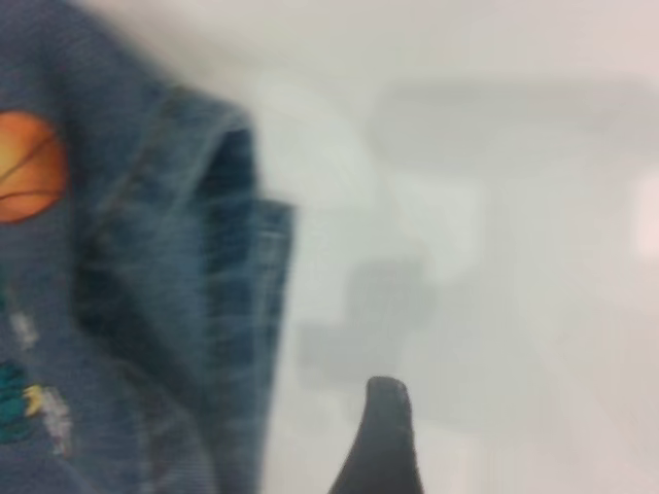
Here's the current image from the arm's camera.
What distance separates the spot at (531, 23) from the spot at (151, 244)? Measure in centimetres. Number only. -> 15.6
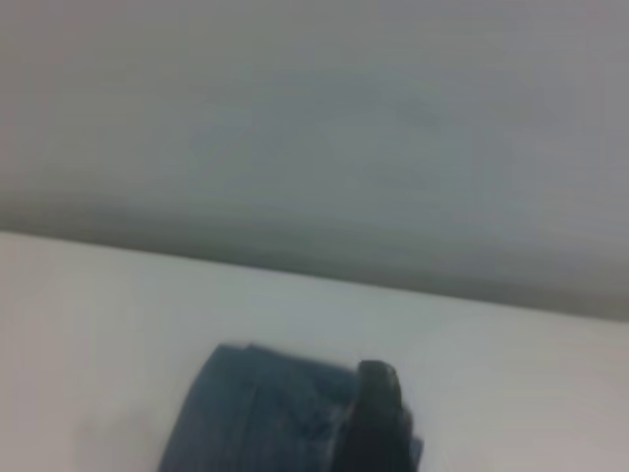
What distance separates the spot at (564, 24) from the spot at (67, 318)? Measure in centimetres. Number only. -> 71.5
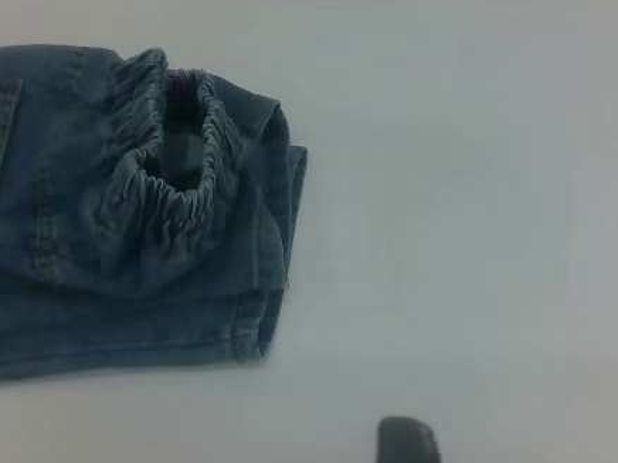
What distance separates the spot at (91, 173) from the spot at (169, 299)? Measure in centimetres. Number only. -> 9.5
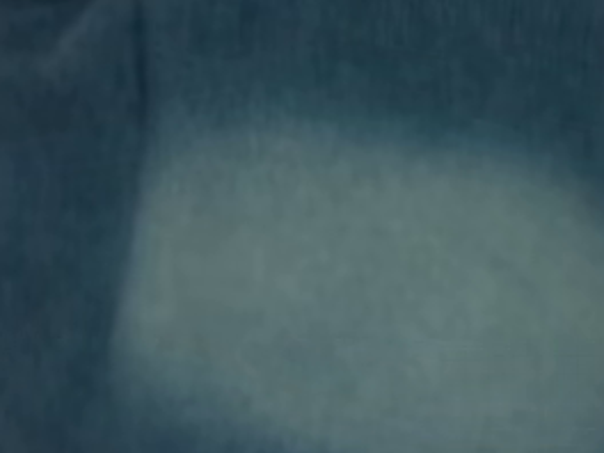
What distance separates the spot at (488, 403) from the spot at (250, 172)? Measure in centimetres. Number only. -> 10.0
